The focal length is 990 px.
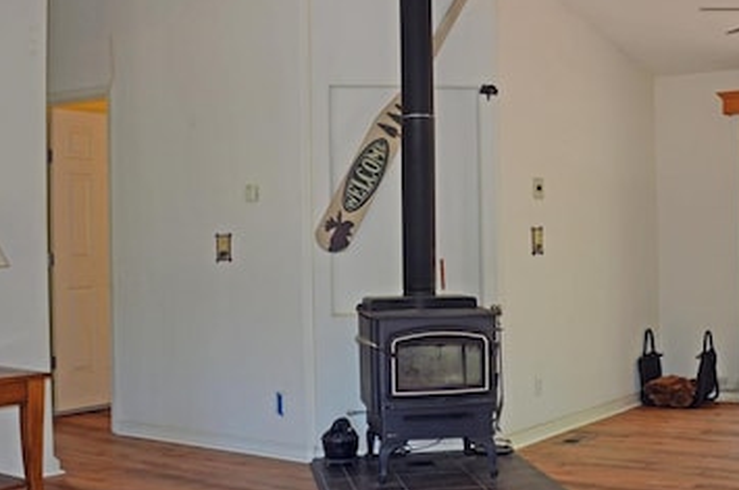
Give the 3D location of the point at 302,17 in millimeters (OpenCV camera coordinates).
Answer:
(-340, -1172, 5135)

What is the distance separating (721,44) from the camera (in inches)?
249

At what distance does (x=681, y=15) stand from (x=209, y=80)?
2859mm

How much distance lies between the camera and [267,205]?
530 centimetres

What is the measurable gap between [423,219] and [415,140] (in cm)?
38

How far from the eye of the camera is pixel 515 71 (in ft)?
17.9

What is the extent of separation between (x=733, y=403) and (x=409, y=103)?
3547 millimetres

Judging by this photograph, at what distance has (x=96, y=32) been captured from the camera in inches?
240

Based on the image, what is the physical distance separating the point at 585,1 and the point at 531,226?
1.46 metres

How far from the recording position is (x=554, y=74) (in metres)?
5.85

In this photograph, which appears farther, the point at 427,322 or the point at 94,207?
the point at 94,207

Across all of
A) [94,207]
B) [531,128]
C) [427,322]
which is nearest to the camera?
[427,322]

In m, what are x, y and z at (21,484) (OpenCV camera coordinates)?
(-1.40, 0.96, 4.13)

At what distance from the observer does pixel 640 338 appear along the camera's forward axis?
687 centimetres

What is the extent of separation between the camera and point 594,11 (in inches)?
238

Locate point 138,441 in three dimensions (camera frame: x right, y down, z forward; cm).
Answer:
(-132, 112, 581)

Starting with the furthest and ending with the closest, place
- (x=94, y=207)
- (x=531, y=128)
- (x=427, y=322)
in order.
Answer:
(x=94, y=207) → (x=531, y=128) → (x=427, y=322)

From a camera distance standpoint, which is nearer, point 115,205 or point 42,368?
point 42,368

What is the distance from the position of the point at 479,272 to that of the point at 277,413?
1.30 meters

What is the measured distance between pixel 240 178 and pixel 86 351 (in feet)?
7.07

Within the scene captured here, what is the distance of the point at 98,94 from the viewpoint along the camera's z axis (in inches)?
240

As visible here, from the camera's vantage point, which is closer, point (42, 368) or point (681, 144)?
point (42, 368)

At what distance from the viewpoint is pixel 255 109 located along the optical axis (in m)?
5.35
